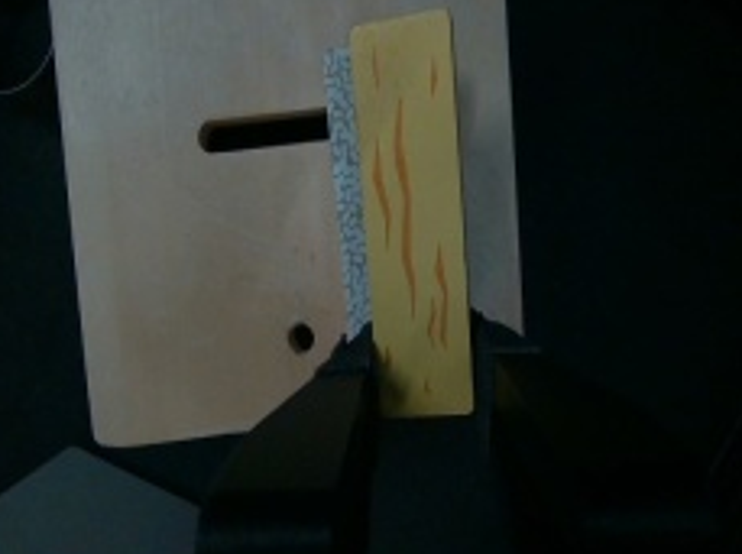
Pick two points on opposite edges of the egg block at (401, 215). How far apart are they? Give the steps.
Real size ≈ 2.3 cm
Edge pixels: (364, 218), (461, 212)
Size in the image = √((461 - 364)² + (218 - 212)²) = 97 px
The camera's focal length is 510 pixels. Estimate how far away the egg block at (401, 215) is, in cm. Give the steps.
Distance = focal length · real size / size in the image = 510 · 2.3 / 97 = 12.1 cm
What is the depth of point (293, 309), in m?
0.17
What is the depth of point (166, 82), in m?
0.16
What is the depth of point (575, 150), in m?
0.29
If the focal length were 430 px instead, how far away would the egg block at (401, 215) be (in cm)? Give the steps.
Distance = focal length · real size / size in the image = 430 · 2.3 / 97 = 10.2 cm
